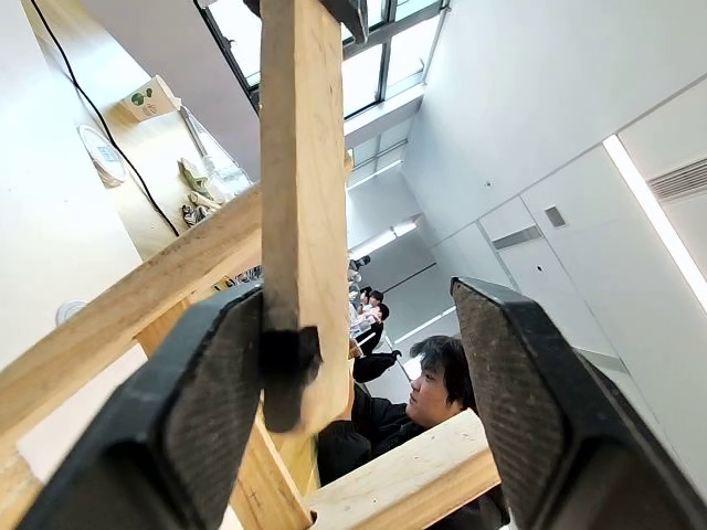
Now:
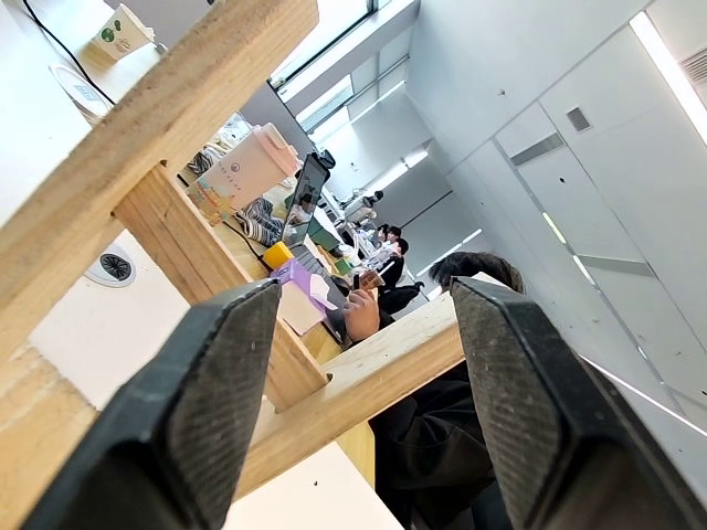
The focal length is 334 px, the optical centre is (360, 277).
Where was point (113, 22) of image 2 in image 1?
[145, 89]
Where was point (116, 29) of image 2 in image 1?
[147, 95]
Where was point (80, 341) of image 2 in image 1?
[53, 429]
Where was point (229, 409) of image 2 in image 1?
on the gripper
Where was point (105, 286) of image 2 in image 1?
hidden
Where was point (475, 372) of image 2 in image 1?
on the gripper
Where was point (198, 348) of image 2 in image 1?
on the gripper
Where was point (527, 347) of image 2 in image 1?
on the gripper
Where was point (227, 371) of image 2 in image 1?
on the gripper
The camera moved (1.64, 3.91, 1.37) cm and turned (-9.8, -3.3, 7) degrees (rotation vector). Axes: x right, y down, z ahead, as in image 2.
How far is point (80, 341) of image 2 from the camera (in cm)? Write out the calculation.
Match in image 1: (53, 429)
Lens distortion: small
Corrected for the turn = (53, 429) rotated by (9.8, 3.3, -7) degrees = (120, 390)
Parallax in y = 390 - 341 = 49 px
Pixels from centre = 390 - 277 = 113 px
Depth = (focal length * move down - pixels from centre * move ahead) / parallax = (334 * 3.91 - 113 * 1.37) / 49 = (1305.94 - 154.81) / 49 = 1151.13 / 49 = 23.5 cm
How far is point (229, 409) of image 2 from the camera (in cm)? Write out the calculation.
Match in image 1: it moves with the camera, so can't triangulate
Depth ≈ 7.2 cm
